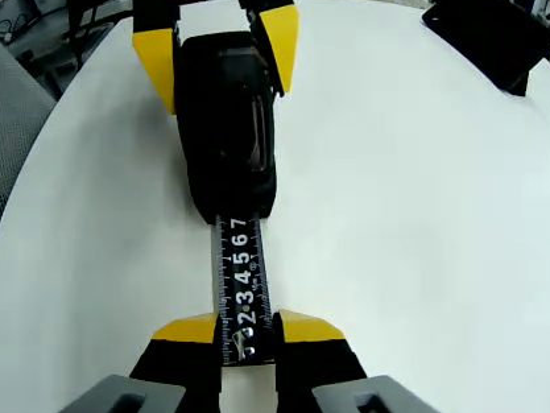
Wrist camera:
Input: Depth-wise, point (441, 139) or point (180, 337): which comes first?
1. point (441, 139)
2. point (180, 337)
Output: 2
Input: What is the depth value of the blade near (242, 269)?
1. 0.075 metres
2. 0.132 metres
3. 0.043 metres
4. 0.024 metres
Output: 2
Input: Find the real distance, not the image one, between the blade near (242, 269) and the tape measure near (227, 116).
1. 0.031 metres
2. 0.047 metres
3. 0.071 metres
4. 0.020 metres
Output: 3
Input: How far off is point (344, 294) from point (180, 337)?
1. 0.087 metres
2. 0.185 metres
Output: 1
